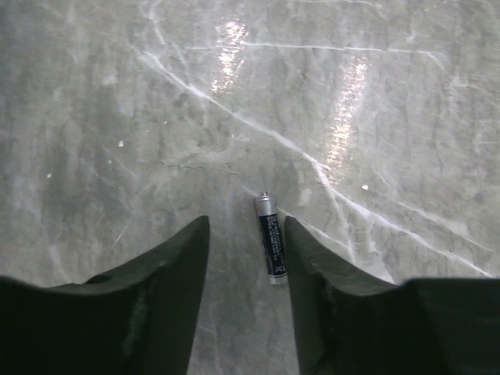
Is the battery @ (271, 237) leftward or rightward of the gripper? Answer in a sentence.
To bring the tool in line with the battery @ (271, 237), nudge it right.
